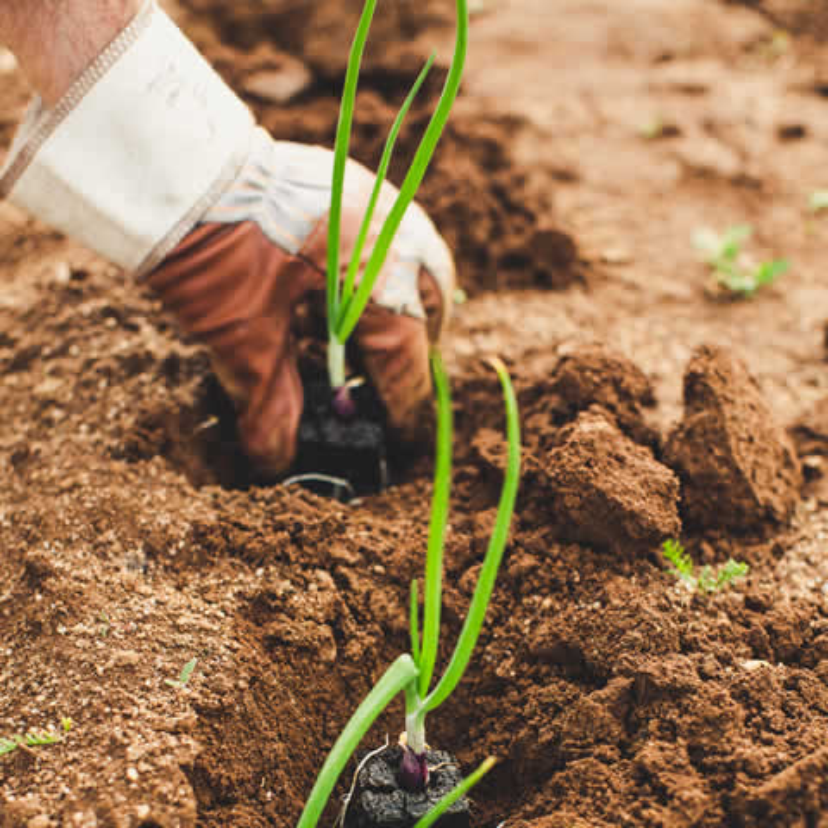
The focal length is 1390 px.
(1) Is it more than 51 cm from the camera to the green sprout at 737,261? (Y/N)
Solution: Y
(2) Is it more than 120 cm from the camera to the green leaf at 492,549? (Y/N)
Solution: N
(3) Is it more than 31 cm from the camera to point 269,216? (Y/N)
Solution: Y
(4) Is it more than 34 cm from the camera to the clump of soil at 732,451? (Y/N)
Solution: Y
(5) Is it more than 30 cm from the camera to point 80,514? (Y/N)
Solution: Y
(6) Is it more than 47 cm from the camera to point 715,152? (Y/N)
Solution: Y
